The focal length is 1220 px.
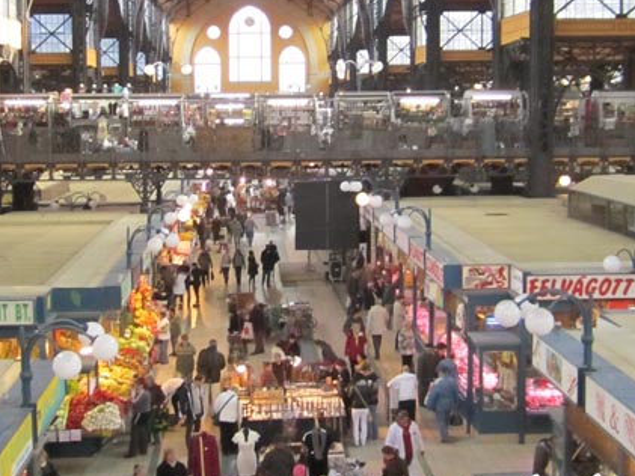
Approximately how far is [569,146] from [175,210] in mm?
13907

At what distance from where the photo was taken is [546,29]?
34608mm

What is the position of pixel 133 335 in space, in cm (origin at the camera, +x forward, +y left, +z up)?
(2063, 312, -165)

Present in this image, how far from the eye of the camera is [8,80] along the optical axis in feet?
127

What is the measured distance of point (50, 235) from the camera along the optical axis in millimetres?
24593

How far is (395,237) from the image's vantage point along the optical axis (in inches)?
978

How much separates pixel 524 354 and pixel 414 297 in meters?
6.30

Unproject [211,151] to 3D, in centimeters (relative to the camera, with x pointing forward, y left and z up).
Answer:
(3476, 300, 247)

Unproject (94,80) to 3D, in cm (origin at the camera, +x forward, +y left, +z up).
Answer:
(5065, 926, 654)

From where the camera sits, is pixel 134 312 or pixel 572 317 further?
pixel 134 312

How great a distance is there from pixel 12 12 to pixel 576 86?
73.3 ft

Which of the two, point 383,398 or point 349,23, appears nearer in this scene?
point 383,398

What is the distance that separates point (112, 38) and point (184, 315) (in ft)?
114

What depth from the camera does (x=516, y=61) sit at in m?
39.9

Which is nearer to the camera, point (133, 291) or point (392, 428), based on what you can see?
point (392, 428)

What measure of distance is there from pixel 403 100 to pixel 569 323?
70.9 ft

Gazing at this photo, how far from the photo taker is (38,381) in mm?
10860

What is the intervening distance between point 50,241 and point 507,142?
16315 mm

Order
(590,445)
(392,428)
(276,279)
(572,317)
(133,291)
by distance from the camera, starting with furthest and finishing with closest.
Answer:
(276,279)
(133,291)
(572,317)
(392,428)
(590,445)

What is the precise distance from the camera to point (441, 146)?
35.1 m

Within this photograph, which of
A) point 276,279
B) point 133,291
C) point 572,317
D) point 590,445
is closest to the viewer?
point 590,445

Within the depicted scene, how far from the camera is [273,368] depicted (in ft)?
59.9

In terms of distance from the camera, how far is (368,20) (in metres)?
65.4
